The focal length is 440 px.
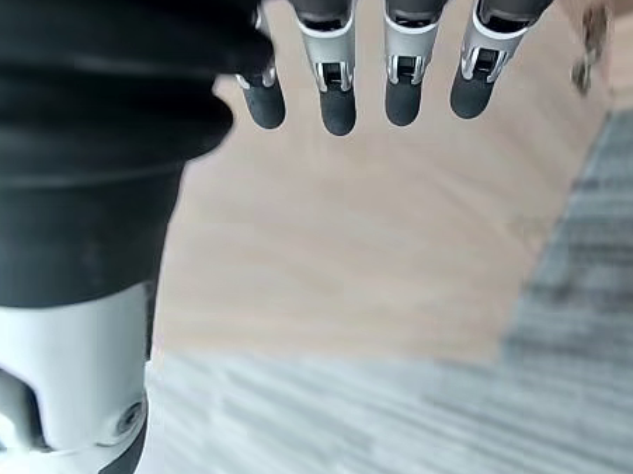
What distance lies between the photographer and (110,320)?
0.242 ft

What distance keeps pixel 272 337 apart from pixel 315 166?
131 mm

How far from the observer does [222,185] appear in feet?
0.87

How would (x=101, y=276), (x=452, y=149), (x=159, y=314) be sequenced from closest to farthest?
(x=101, y=276) < (x=159, y=314) < (x=452, y=149)

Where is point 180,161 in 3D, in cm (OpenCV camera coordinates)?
(-2.0, -1.1, 6.5)

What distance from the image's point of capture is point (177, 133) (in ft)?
0.20

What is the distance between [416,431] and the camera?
0.75m

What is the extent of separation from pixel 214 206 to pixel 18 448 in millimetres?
190

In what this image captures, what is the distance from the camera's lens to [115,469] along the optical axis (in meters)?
0.11

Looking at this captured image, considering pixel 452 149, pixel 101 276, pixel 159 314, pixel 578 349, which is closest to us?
pixel 101 276

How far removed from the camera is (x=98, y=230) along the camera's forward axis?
0.06 meters

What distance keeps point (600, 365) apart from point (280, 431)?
63.1cm

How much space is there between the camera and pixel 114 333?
0.249 ft

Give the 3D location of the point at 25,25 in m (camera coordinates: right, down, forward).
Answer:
(-0.028, -0.021, 0.043)

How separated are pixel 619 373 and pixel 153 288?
0.67 meters

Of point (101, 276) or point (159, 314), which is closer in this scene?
point (101, 276)

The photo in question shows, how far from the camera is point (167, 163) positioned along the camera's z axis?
0.06m

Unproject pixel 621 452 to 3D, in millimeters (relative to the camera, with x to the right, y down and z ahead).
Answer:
(380, 268, 553)

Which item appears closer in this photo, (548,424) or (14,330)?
(14,330)

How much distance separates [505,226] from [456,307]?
0.382 ft

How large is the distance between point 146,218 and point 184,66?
0.91 inches

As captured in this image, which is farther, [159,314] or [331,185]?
[331,185]

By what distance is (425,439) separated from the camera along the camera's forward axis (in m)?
0.73
